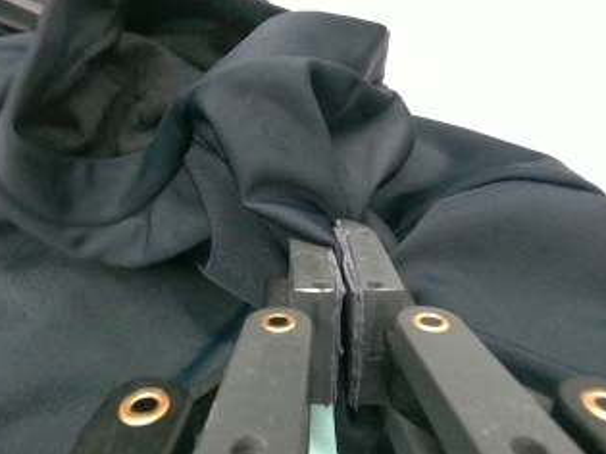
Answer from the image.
<question>Pixel (4,412) — depth? Use inches. Leave out the unit.</question>
<answer>4</answer>
<question>Give the depth of the dark fabric seen at (270,112) relative to the camera. Use inches. Leave out the unit.</question>
<answer>4</answer>
<question>pixel (6,74) vs pixel (572,316), which is further away</question>
<answer>pixel (6,74)</answer>
